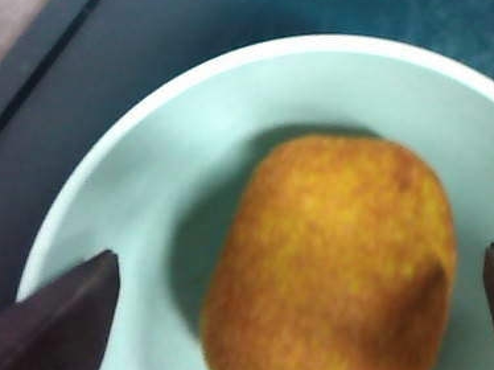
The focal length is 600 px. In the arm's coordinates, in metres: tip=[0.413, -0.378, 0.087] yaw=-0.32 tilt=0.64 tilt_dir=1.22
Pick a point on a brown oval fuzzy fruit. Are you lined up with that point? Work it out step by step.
Brown oval fuzzy fruit: at (330, 282)
Where the gripper would land if lowered straight down: (309, 264)
Offset right in the picture ≈ 0.004 m
Offset up in the picture ≈ -0.003 m
Picture right, in the arm's axes = (cos(yaw), sin(yaw)) = (cos(-0.32), sin(-0.32)) = (0.949, -0.315)
Picture up, in the arm's axes = (-sin(yaw), cos(yaw)) = (0.315, 0.949)
Move = offset right × picture right + offset up × picture up = 0.004 × (0.949, -0.315) + (-0.003) × (0.315, 0.949) = (0.003, -0.004) m
New position = tip + move = (0.413, -0.378) + (0.003, -0.004) = (0.416, -0.382) m
Length of the move = √(0.003² + (-0.004)²) = 0.005 m
Lined up (within 0.02 m)? 0.005 < 0.02, so yes
